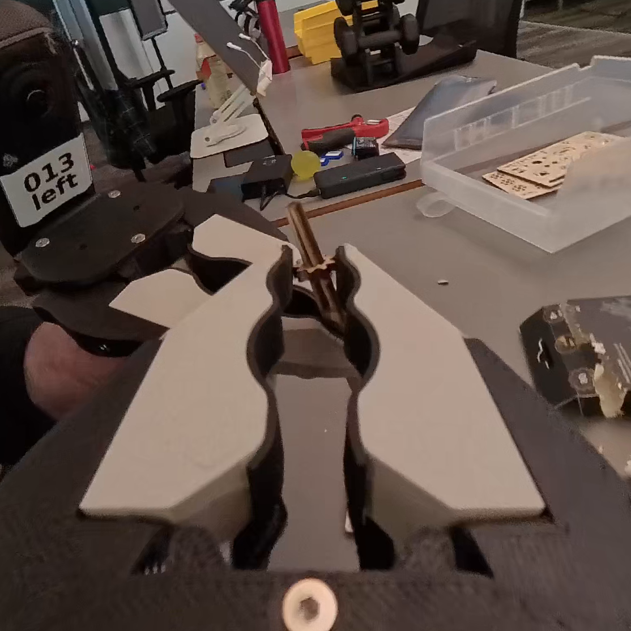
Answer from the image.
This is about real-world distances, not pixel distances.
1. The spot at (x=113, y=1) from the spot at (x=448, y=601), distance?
149.9 inches
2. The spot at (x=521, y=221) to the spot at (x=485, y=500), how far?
18.0 inches
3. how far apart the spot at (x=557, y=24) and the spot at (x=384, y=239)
178.3 inches
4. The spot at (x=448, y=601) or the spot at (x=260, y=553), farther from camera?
The spot at (x=260, y=553)
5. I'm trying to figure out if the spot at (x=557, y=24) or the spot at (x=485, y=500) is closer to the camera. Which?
The spot at (x=485, y=500)
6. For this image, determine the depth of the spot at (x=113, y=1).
114.7 inches
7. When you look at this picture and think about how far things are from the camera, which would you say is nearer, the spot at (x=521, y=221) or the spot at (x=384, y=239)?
The spot at (x=521, y=221)
